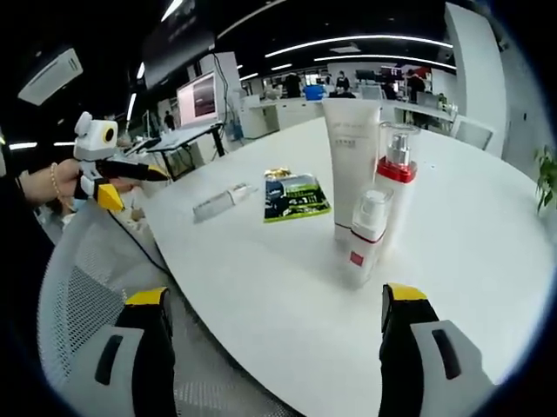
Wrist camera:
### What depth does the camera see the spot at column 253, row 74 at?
Roughly 4250 mm from the viewpoint.

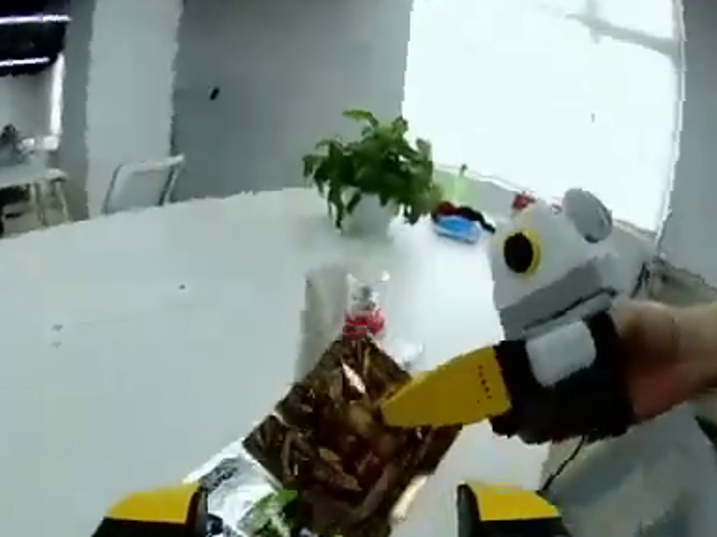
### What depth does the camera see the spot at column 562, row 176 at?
Roughly 2135 mm from the viewpoint.

